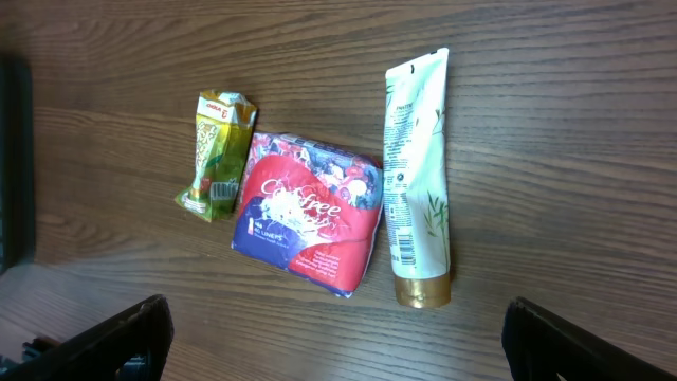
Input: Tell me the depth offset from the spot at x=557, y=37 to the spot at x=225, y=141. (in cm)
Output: 7.0 cm.
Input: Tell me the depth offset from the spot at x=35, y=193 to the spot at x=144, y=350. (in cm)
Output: -45.0 cm.
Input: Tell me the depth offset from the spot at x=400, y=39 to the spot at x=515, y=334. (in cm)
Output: -23.6 cm.
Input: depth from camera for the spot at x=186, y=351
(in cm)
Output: 43.8 cm.
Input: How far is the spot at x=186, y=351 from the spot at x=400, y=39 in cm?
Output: 44.8 cm.
